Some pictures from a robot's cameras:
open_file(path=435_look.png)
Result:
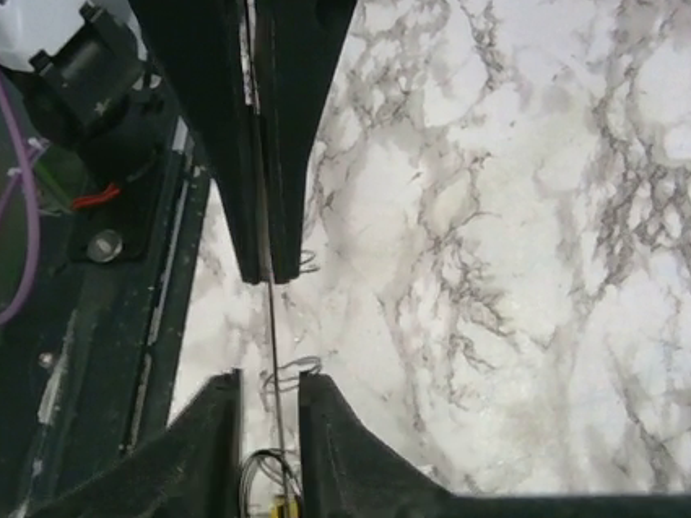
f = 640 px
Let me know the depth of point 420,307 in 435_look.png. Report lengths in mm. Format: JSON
{"result_mm": 438}
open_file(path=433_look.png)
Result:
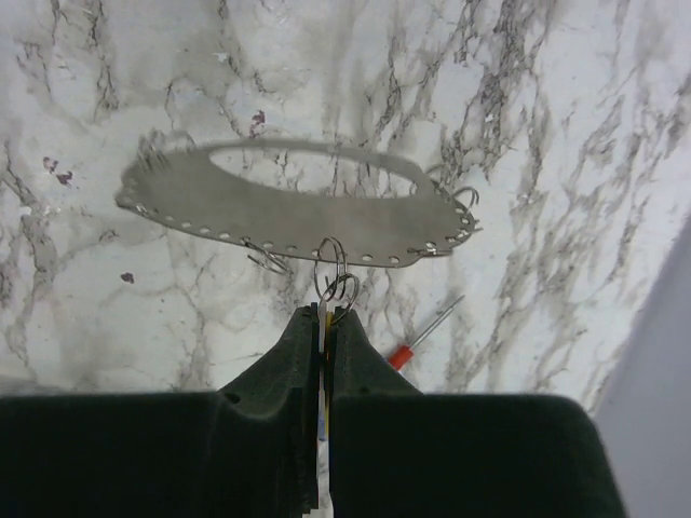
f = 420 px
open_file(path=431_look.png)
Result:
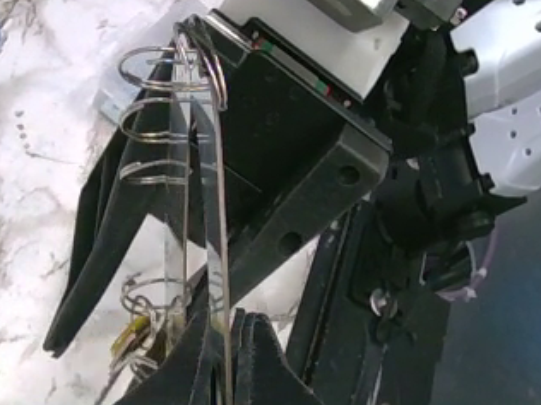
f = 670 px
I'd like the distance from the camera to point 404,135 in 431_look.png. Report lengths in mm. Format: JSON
{"result_mm": 347}
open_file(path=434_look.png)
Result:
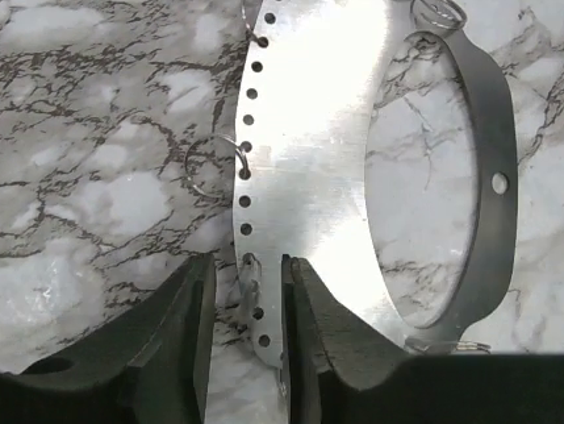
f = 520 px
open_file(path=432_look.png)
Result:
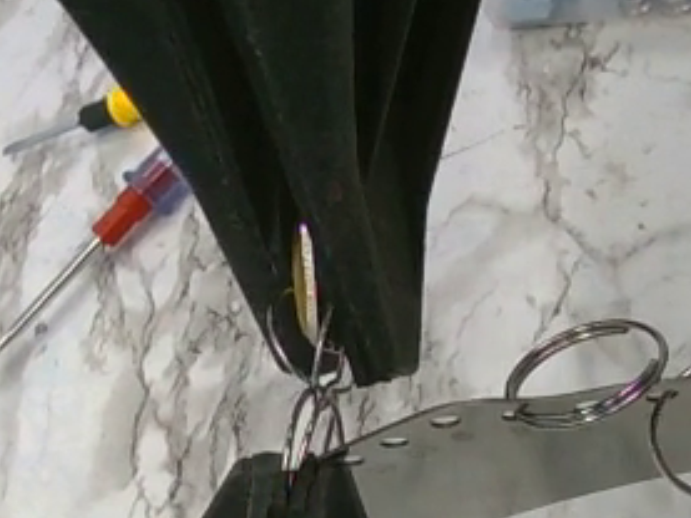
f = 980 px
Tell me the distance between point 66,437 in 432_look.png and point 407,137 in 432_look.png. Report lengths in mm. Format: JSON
{"result_mm": 257}
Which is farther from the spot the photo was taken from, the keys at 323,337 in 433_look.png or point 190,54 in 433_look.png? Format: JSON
{"result": "point 190,54 in 433_look.png"}
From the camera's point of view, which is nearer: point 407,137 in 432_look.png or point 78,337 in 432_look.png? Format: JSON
{"result": "point 407,137 in 432_look.png"}
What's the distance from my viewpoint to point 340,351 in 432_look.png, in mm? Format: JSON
{"result_mm": 155}
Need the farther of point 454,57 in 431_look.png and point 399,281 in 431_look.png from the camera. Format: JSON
{"result": "point 399,281 in 431_look.png"}
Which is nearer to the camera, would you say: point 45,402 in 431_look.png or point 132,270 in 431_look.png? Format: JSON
{"result": "point 45,402 in 431_look.png"}
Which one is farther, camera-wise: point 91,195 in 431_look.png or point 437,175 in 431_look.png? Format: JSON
{"result": "point 437,175 in 431_look.png"}
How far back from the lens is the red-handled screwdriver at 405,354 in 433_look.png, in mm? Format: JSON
{"result_mm": 398}
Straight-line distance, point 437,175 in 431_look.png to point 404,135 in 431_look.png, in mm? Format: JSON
{"result_mm": 232}
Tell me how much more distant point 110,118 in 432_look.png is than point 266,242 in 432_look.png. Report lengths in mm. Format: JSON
{"result_mm": 329}
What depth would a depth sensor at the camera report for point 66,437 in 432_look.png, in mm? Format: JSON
{"result_mm": 372}
